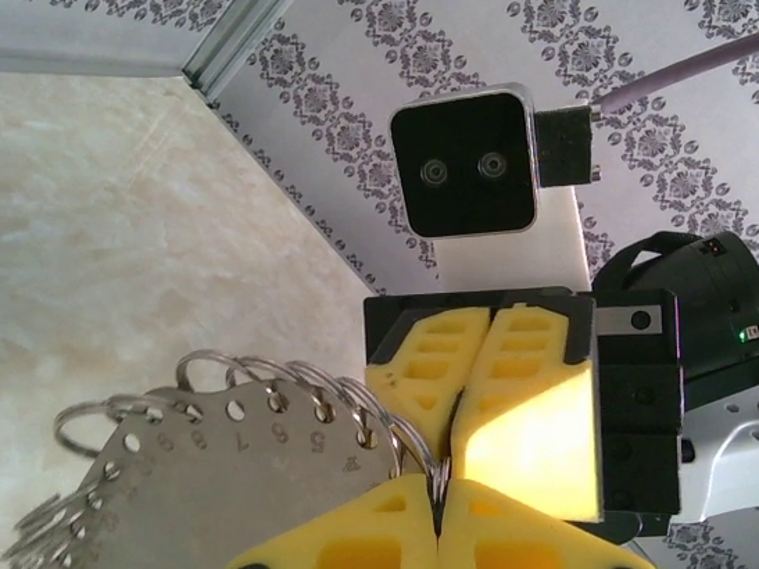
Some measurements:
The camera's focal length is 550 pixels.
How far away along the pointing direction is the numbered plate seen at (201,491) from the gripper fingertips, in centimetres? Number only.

1.7

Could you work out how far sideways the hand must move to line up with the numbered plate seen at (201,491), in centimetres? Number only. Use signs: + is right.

-5.1

